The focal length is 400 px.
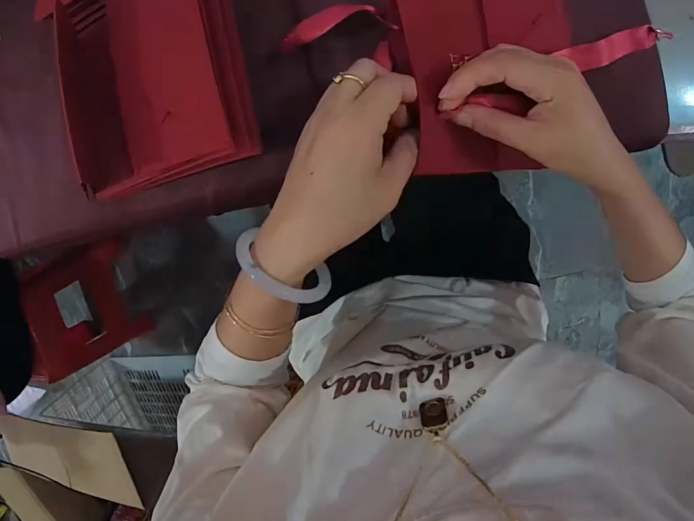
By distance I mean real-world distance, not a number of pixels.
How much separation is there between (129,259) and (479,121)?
1240mm

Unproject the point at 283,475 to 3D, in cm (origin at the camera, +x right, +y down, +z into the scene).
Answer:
(-3.9, 13.4, 21.6)

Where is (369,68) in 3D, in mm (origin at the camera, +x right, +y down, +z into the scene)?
(14, -114, 215)

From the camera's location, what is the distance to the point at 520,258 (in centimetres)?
56.5

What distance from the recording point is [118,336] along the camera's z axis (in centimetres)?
128.5

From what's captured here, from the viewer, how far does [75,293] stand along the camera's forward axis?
1228 millimetres

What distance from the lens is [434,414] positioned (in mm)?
244

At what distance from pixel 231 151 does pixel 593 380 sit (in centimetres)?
27.6

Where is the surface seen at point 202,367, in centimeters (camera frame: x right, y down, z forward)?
(-12.5, 9.4, 31.9)

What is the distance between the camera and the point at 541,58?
183 mm

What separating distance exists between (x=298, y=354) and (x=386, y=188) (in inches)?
13.49

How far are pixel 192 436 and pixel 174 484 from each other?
44mm

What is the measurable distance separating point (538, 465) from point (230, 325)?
229mm

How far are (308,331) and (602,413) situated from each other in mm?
370

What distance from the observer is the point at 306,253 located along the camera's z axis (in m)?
0.222

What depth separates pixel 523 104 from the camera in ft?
0.697

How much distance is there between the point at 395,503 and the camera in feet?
0.614

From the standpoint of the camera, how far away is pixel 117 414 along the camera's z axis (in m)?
1.341
